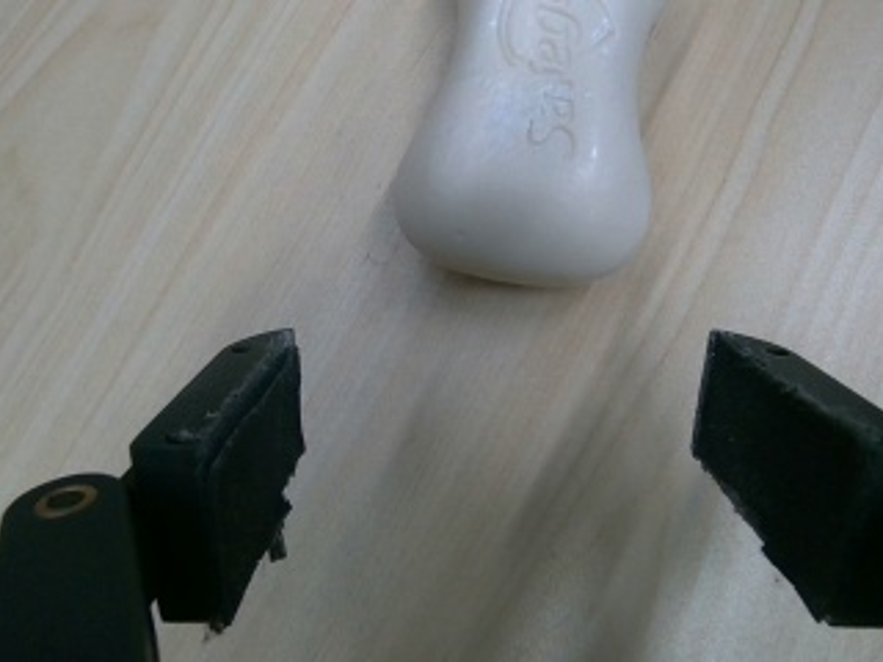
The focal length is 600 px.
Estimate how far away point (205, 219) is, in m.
0.15
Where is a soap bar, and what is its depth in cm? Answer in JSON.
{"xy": [531, 153], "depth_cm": 11.0}
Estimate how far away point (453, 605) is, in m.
0.13
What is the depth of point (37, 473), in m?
0.14
